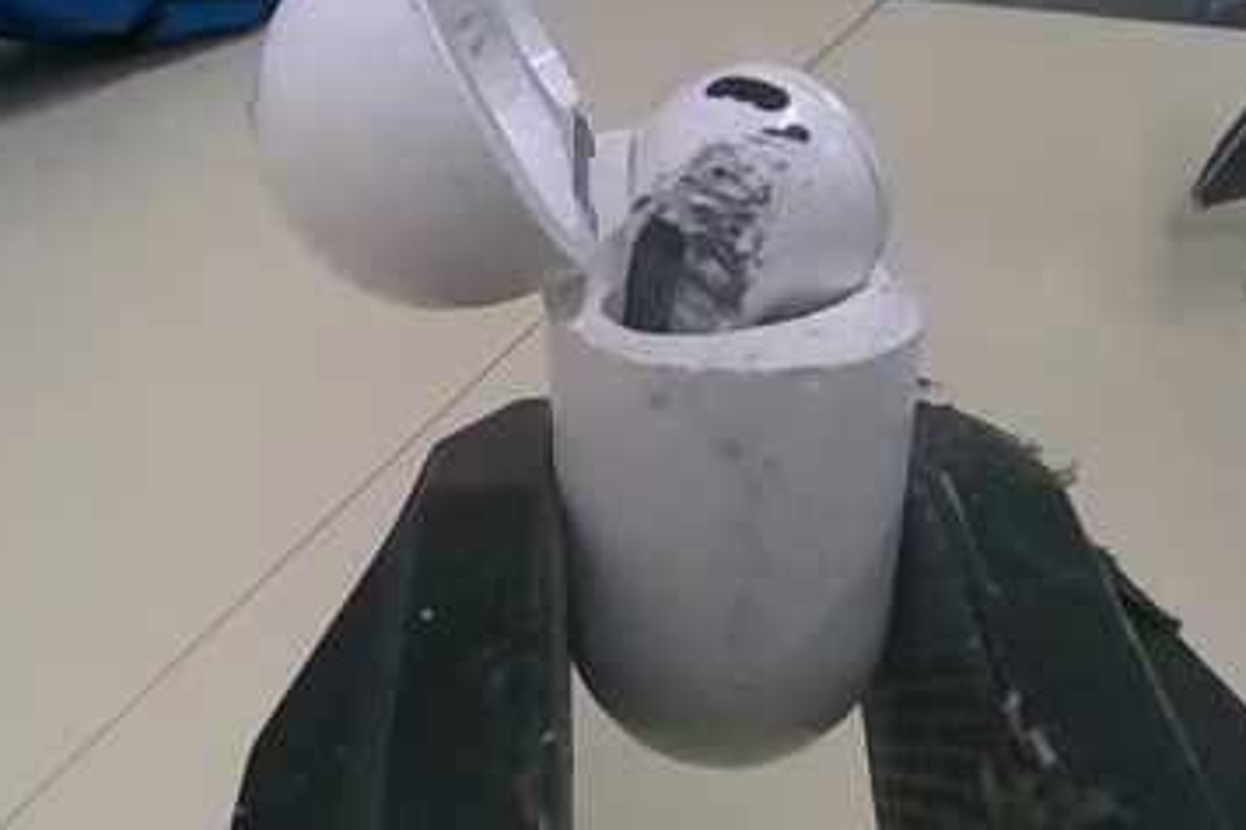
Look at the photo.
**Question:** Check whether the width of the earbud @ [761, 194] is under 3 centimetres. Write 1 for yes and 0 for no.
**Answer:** 1

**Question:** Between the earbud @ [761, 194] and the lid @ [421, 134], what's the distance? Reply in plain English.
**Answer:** From the earbud @ [761, 194] to the lid @ [421, 134] it is 1.7 centimetres.

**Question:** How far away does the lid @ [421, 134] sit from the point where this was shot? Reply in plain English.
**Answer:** The camera sees the lid @ [421, 134] at a depth of 6.6 centimetres.

